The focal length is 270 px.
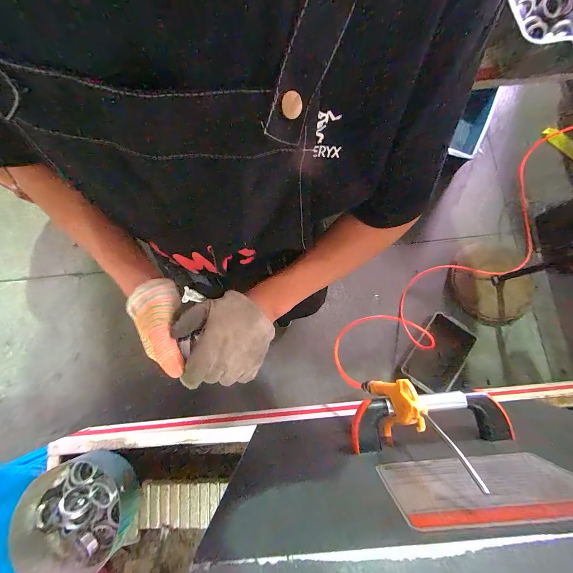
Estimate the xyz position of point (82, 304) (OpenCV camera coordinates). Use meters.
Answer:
(-1.083, 0.095, 1.420)

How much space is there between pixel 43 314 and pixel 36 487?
4.067ft

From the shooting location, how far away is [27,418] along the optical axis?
1.257m

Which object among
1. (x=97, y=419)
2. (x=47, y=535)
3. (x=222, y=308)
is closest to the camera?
(x=222, y=308)

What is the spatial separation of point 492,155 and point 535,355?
110.0cm

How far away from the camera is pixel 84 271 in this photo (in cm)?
145.1

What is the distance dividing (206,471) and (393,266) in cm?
122.9

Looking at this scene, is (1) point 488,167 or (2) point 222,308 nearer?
(2) point 222,308

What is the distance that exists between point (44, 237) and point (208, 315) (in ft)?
5.628

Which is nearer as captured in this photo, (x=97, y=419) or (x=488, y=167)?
(x=97, y=419)

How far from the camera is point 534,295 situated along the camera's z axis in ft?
4.289

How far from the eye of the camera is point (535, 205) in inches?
57.38

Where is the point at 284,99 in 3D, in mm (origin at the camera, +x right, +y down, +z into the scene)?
(-1, -120, 172)

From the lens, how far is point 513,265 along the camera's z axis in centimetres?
139.3

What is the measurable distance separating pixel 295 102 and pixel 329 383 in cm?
127.3

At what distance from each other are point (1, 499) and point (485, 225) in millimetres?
2411

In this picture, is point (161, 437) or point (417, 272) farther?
point (417, 272)

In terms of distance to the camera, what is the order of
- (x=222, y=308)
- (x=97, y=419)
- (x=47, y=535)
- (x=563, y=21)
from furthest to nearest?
(x=97, y=419) → (x=563, y=21) → (x=47, y=535) → (x=222, y=308)

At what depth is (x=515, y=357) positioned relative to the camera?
4.135ft

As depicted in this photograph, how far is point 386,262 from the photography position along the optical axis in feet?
4.697

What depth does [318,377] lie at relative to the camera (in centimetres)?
130.2

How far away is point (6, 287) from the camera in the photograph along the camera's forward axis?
56.20 inches

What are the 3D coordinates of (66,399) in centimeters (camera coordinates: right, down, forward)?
(-105.1, 53.8, 127.6)
